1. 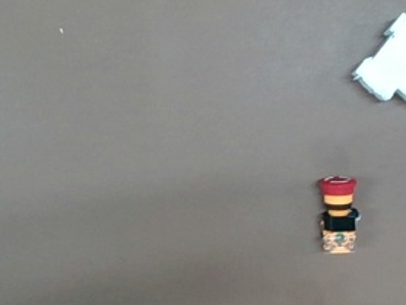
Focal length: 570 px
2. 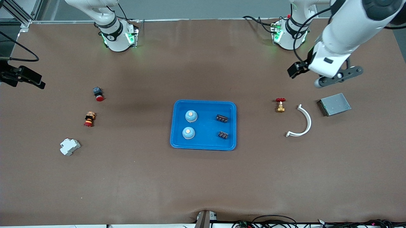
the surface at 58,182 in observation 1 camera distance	24.9 in
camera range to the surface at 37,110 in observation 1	24.7 in
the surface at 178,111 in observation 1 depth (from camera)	23.9 in
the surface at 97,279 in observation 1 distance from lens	25.0 in
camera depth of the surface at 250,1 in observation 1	23.2 in
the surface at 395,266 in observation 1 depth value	23.2 in
